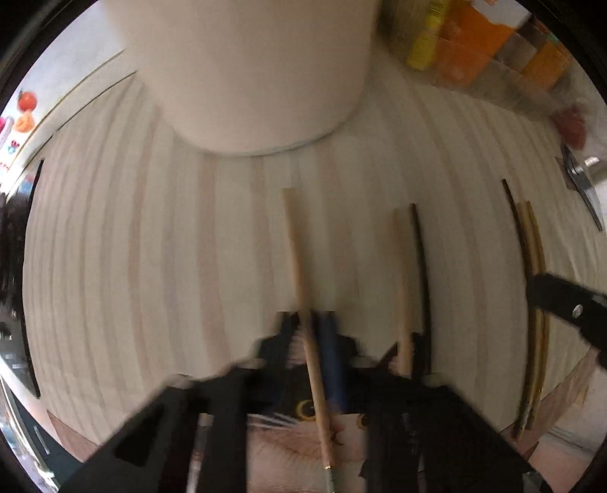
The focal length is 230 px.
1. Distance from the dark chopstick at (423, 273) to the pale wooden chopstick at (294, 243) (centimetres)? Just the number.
7.8
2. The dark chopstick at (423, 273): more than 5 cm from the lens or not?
yes
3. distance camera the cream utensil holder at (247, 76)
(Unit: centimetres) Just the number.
7.7
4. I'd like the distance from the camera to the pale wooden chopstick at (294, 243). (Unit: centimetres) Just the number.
12.8
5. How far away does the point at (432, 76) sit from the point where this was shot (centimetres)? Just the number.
14.5
